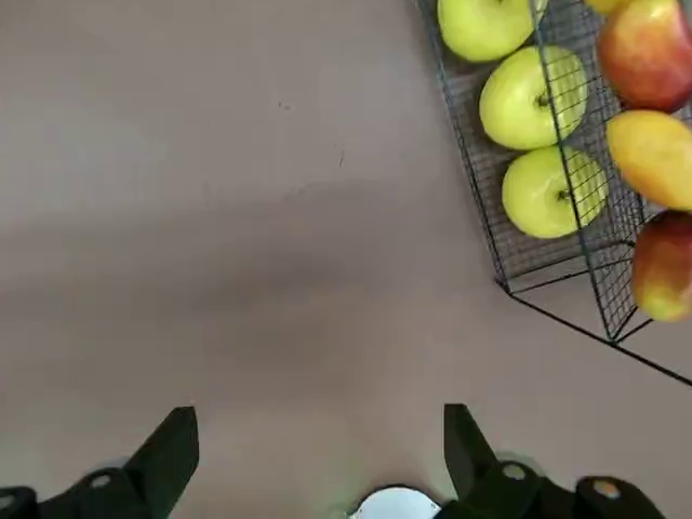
**depth from camera for the point at x=280, y=145
Roughly is fine. Answer in a sentence.**
The point at x=280, y=145 sits 552 mm from the camera.

**depth from camera for the point at x=640, y=282
Roughly is fine. Answer in a sentence.**
The point at x=640, y=282 sits 379 mm from the camera.

**depth from camera for the point at x=508, y=29
Roughly is fine. Answer in a sentence.**
The point at x=508, y=29 sits 422 mm from the camera.

